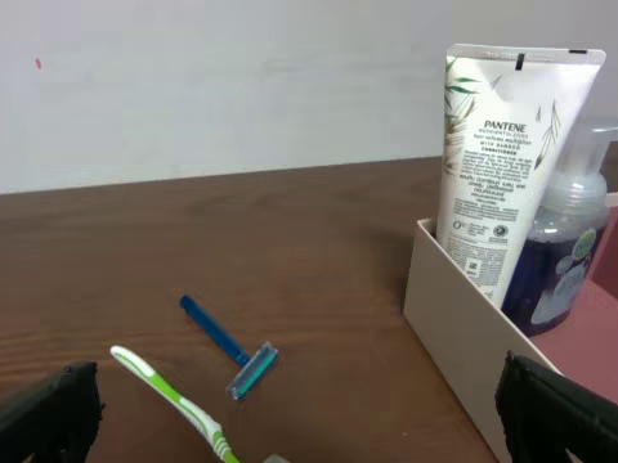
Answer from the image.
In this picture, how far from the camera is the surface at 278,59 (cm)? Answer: 53.8cm
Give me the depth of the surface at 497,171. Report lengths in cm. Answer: 24.8cm
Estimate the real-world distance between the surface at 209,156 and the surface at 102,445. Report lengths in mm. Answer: 411mm
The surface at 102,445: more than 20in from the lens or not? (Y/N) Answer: N
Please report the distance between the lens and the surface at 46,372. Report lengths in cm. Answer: 30.2cm
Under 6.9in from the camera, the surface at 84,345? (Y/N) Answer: N
